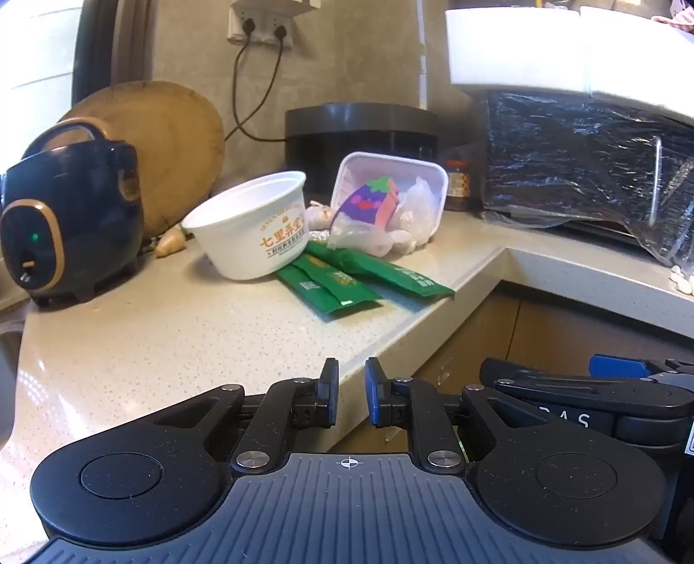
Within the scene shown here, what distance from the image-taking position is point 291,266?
1.095 feet

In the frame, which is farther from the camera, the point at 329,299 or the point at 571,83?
the point at 571,83

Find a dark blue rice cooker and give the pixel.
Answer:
[65,226]

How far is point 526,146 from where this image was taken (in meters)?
0.472

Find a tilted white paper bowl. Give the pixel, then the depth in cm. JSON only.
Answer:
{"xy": [251, 226], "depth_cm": 28.6}

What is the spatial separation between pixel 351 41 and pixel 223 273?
83.7cm

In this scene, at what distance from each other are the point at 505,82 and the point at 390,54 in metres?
0.414

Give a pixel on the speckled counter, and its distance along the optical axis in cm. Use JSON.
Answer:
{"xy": [173, 347], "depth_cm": 22.0}

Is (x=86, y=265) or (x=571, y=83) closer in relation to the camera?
(x=86, y=265)

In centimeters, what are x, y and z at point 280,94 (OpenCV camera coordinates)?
(-17.2, -50.4, 72.3)

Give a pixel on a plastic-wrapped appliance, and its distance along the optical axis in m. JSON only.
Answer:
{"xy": [585, 165], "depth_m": 0.405}

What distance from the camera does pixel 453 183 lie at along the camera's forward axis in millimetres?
653

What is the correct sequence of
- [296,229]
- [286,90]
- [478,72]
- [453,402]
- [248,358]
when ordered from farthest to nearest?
[286,90] → [478,72] → [296,229] → [248,358] → [453,402]

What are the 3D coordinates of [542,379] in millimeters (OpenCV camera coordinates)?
(85, 39, 118)

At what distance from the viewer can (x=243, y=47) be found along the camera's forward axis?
593 millimetres

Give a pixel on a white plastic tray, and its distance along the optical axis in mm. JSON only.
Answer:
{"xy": [427, 173], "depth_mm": 444}

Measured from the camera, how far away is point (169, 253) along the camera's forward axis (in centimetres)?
44.8

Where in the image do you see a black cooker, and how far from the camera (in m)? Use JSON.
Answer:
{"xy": [359, 129], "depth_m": 0.522}

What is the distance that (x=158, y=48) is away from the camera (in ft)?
1.492

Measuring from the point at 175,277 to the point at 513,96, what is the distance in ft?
2.010

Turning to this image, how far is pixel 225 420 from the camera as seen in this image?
0.078 m

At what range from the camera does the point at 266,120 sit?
721mm

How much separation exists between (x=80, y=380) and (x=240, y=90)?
0.715 m
